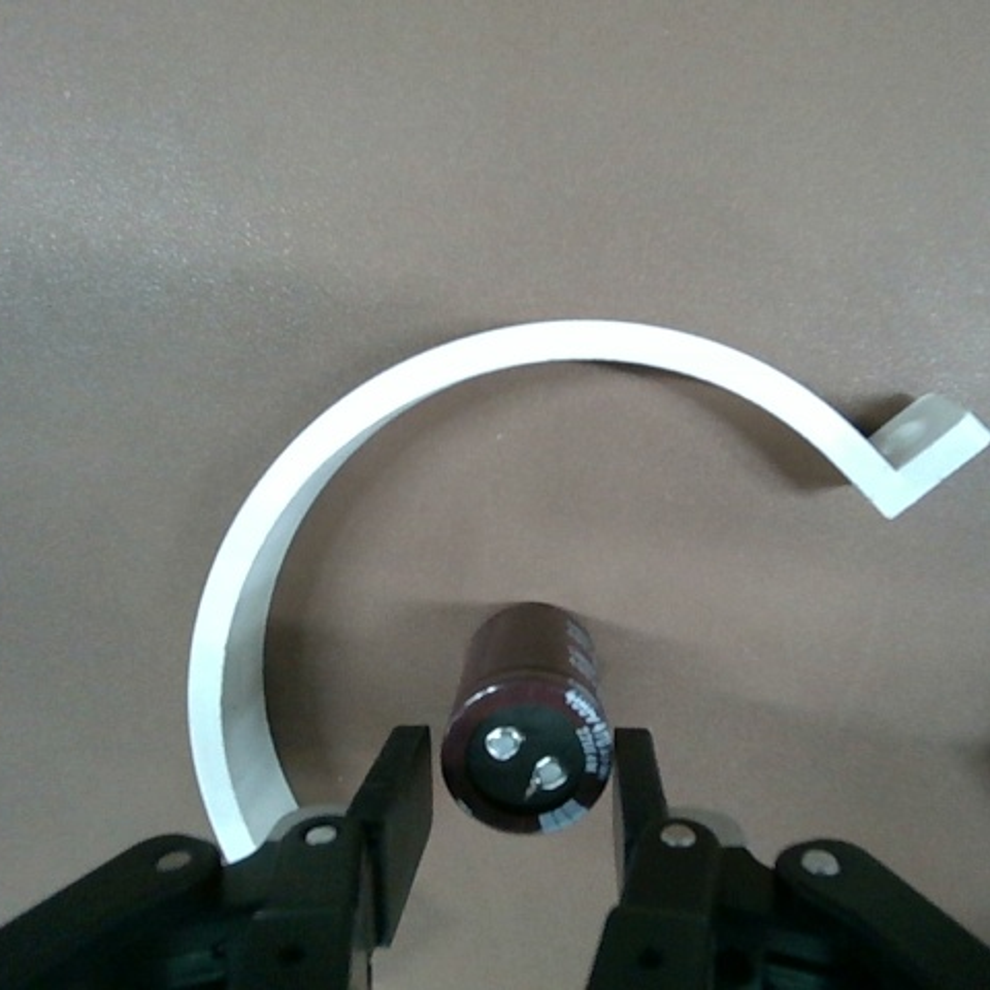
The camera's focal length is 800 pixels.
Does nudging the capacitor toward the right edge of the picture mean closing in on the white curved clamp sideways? no
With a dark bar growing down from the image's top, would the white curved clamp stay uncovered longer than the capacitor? no
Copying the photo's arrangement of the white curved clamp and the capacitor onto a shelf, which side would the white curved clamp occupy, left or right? left
